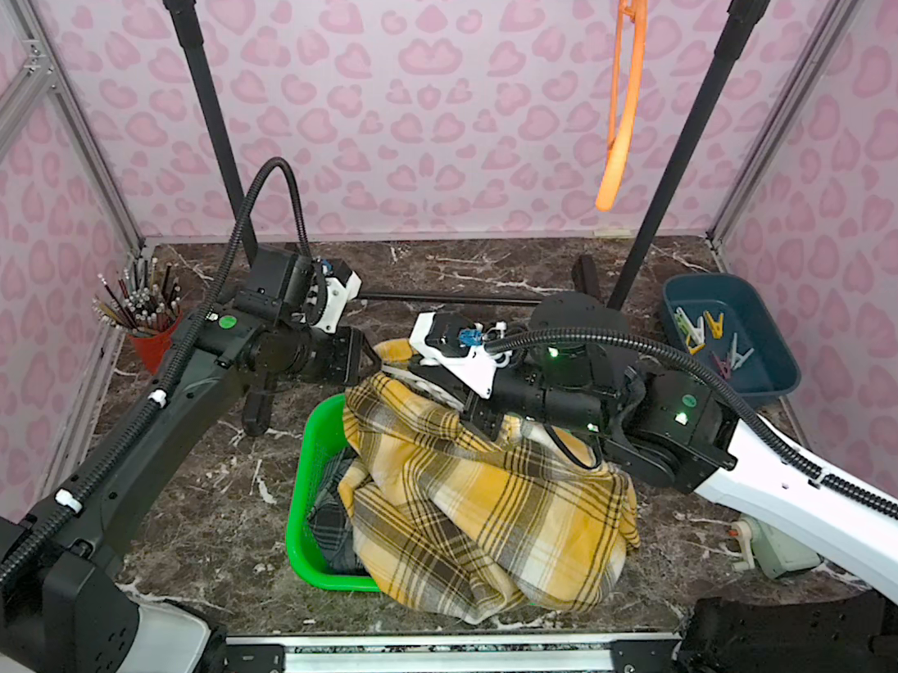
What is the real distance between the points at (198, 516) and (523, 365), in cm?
58.9
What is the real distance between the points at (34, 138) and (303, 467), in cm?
66.0
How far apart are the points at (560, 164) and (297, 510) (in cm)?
76.9
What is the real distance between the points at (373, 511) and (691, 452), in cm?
42.9
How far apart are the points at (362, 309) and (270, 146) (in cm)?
33.8
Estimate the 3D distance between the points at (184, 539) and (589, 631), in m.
0.563
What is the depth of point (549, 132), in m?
1.099
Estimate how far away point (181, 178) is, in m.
1.171
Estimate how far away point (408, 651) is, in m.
0.783
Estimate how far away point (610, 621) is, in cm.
79.5
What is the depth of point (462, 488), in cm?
72.1
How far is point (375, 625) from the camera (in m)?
0.794
